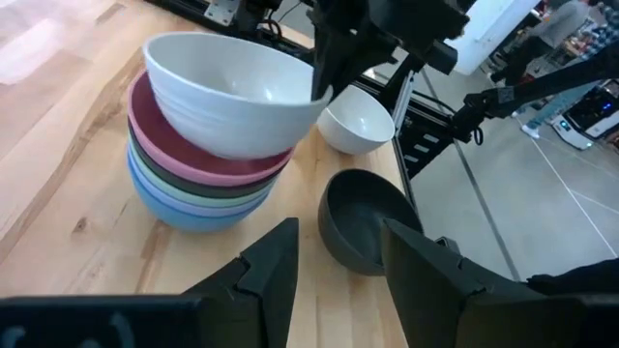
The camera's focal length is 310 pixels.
Vertically in the frame, which direction is the blue bowl at 173,213 from the pink bowl at 155,135: down or up?
down
State whether the gripper appears to the left or right of the blue bowl at 173,213 in the photo.
right
What direction should the gripper shift laterally to get farther from the pink bowl at 155,135?
right
Picture the gripper moving 10 centimeters forward the way it points: would its fingertips end up past the pink bowl at 155,135?
nope
